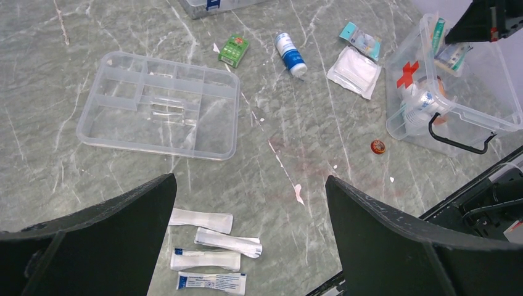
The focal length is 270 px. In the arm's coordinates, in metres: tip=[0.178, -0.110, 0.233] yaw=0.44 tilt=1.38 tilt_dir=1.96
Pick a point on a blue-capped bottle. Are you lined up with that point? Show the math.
Blue-capped bottle: at (289, 53)
Where the gripper would land if lowered vertically: (212, 240)
Gap right in the image ~ 0.106 m
Gap up in the image ~ 0.326 m
Image right, in the arm's axes = (cos(yaw), sin(yaw)) = (cos(0.44), sin(0.44)) = (0.905, 0.426)
Image up, in the arm's axes = (-sin(yaw), cos(yaw)) = (-0.426, 0.905)
Move = gap right * image right + gap up * image up = 0.106 * (0.905, 0.426) + 0.326 * (-0.426, 0.905) = (-0.043, 0.340) m
New position = tip + move = (0.178, -0.110) + (-0.043, 0.340) = (0.135, 0.230) m
Distance to move = sqrt((-0.043)**2 + 0.340**2) = 0.343 m
Lined up (within 0.02 m)? 0.343 >= 0.02, so no
